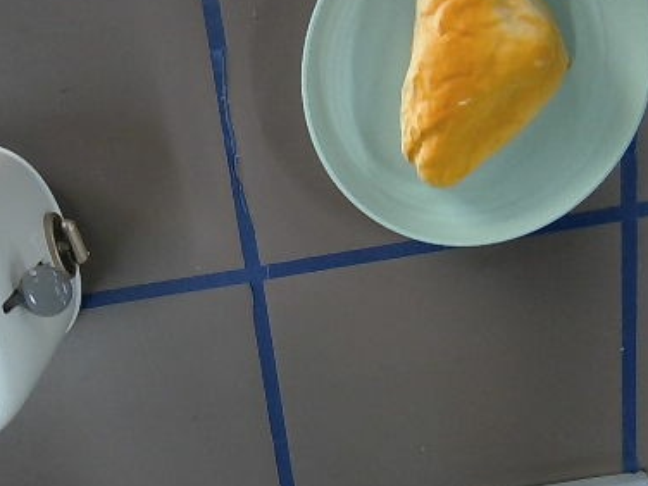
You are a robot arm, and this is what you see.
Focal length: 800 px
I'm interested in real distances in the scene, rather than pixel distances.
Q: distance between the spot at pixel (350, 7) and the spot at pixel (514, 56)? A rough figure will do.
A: Around 4 inches.
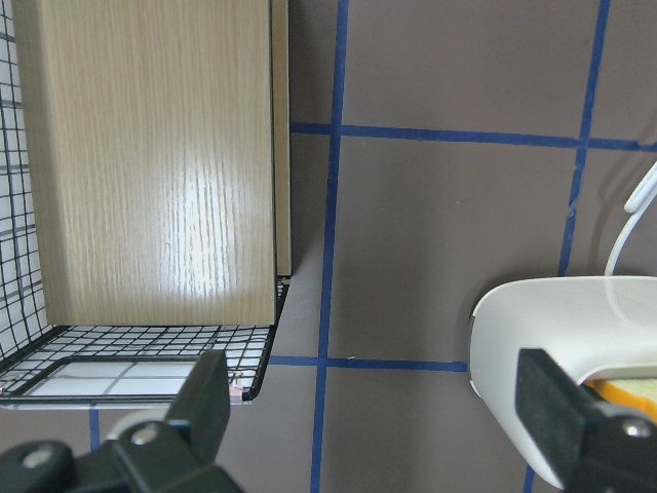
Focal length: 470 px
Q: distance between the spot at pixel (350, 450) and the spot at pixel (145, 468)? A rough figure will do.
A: Around 18 inches.
